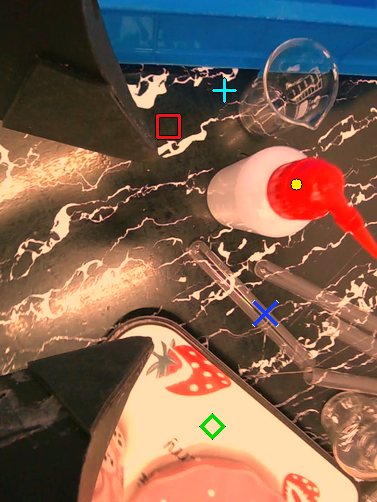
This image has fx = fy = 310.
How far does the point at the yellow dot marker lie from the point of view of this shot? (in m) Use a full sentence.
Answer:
The point at the yellow dot marker appears at a camera distance of 0.154 meters.
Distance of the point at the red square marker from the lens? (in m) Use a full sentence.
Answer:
The distance from the camera to the point at the red square marker is 0.275 meters.
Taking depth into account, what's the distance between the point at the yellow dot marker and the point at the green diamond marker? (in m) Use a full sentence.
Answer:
The segment joining the point at the yellow dot marker and the point at the green diamond marker has a length of 0.275 meters.
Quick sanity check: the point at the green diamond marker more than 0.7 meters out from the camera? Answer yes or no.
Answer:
No
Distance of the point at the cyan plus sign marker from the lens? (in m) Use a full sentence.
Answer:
From the look of it, the point at the cyan plus sign marker is 0.277 meters from the camera.
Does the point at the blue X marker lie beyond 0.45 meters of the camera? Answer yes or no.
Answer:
No
